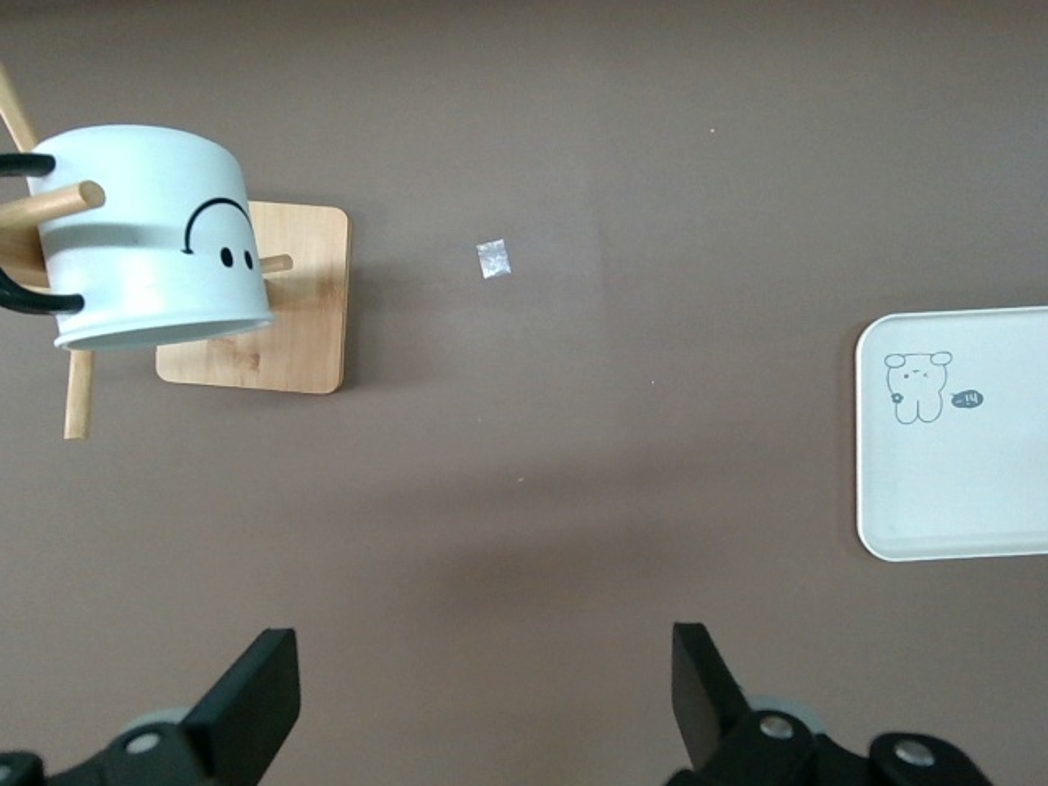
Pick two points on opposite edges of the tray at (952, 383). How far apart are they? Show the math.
Actual span ~ 21.9 cm
Opposite edges: (952, 311), (952, 557)
Span in the image = 557 - 311 = 246 px
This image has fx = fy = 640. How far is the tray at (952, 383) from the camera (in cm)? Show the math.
Distance = focal length * actual span / span in the image = 640 * 21.9 / 246 = 57.0 cm
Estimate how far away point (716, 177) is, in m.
0.546
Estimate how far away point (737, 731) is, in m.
0.106
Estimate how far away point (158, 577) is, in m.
0.577
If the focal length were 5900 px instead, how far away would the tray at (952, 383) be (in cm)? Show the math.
Distance = focal length * actual span / span in the image = 5900 * 21.9 / 246 = 525.2 cm
